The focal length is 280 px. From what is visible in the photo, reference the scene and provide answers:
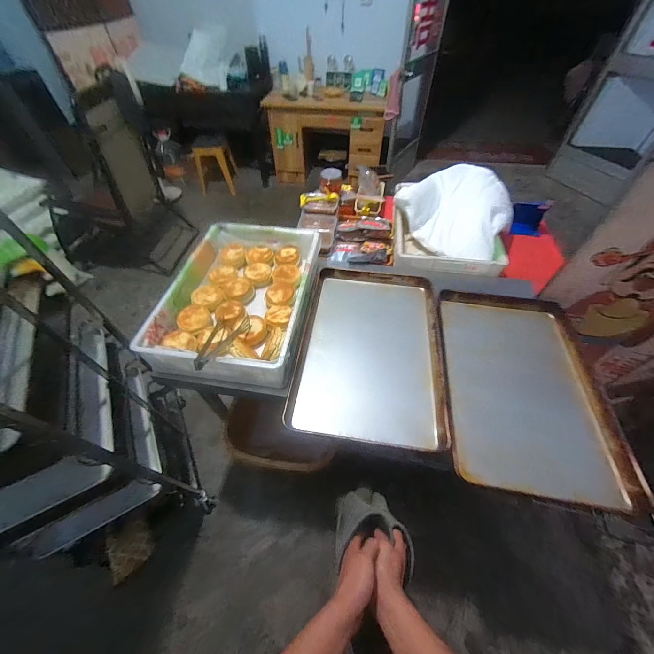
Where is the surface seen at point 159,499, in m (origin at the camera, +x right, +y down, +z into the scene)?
(-0.717, 0.742, 1.220)

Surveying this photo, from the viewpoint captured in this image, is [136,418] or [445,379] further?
[136,418]

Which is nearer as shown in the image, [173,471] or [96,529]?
[96,529]

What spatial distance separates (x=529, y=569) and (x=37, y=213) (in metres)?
3.423

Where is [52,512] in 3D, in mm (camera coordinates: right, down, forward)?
(-804, 543, 833)

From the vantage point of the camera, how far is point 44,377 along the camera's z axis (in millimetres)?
784

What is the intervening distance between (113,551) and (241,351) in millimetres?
1040

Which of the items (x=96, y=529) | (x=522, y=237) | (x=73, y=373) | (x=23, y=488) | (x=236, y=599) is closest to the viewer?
(x=23, y=488)

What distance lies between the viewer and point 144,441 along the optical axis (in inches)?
47.04

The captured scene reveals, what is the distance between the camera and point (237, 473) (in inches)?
56.75

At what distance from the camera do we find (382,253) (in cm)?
112.2

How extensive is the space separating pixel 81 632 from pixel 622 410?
2378 mm

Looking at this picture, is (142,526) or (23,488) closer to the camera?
(23,488)

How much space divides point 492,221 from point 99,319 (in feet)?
5.434

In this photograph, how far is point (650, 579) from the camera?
45.32 inches

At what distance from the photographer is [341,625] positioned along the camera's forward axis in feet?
1.377

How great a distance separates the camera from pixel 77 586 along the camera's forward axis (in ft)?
3.371

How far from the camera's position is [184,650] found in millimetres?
1075

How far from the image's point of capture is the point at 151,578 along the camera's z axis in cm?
115.3

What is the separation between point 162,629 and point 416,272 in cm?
171.1

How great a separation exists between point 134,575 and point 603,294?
6.622 feet

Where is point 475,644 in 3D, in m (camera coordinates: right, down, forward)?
(0.548, 1.171, 1.047)

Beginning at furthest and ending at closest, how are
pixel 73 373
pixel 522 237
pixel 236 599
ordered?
1. pixel 522 237
2. pixel 236 599
3. pixel 73 373
